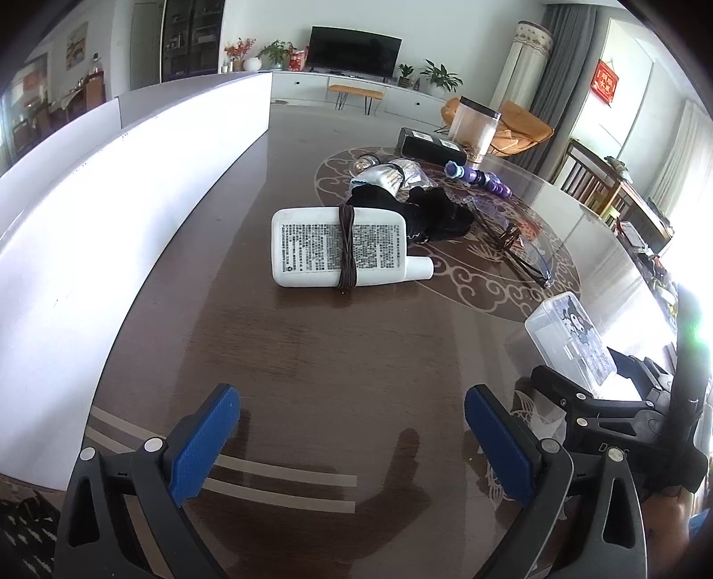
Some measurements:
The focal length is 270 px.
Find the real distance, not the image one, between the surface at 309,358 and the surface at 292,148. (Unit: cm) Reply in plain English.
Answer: I'd say 30.0 centimetres.
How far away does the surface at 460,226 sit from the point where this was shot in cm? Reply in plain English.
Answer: It's 20.1 centimetres away.
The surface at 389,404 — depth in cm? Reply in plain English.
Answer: 14.2 centimetres.
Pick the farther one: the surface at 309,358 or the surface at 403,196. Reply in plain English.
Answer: The surface at 403,196 is the more distant one.
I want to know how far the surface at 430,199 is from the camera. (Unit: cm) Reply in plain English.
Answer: Its depth is about 20.1 centimetres.
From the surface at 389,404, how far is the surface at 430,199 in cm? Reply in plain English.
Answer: About 15.7 centimetres, straight-line.
